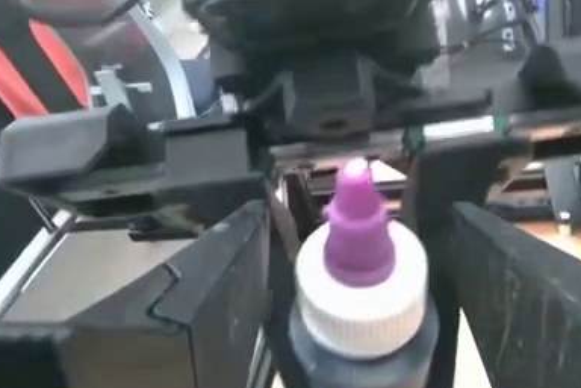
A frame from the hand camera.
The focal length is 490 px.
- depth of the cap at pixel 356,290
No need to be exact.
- 10 centimeters
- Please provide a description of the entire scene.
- A bottle with a ribbed white collar and a purple pointed tip stands between the two dark jaws of a gripper. Behind it are dark mechanical parts and a metallic bar that crosses the view. The blurry background includes a red and black object at the upper left and other equipment that is difficult to identify.
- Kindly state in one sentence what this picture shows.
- The picture shows a close view of a purple-tipped bottle with a white collar positioned between the black jaws of a gripper, with blurred equipment in the background.
